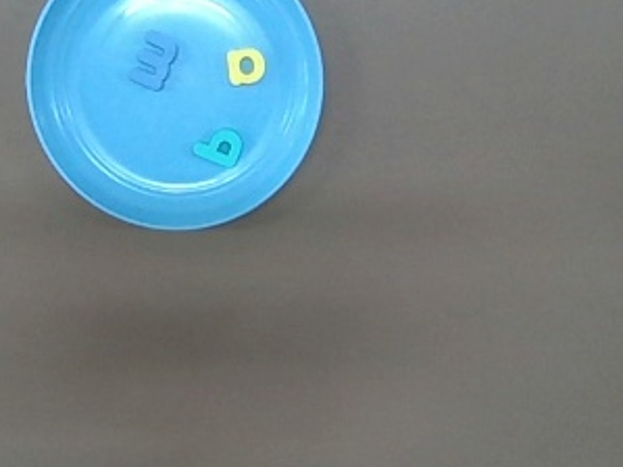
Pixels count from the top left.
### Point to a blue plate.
98,157

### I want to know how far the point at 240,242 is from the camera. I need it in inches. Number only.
23.0

